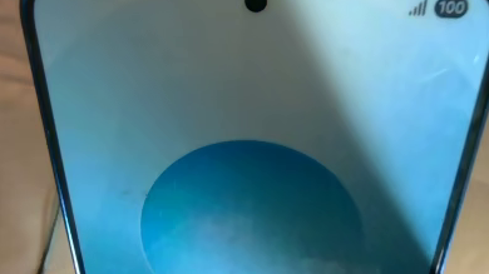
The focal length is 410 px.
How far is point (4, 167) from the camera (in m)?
0.28
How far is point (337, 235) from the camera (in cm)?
8.2
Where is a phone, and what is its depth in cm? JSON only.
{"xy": [265, 90], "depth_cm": 7.1}
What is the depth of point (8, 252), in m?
0.31
